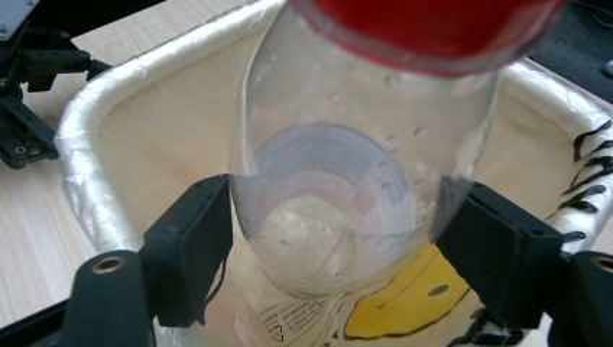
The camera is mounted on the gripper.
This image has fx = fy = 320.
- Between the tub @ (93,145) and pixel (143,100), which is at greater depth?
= pixel (143,100)
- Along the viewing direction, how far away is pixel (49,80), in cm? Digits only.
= 28.3
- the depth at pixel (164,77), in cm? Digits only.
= 13.9
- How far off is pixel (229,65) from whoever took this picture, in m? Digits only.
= 0.161
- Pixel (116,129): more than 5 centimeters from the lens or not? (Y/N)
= Y
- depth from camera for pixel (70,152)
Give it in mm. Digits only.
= 106
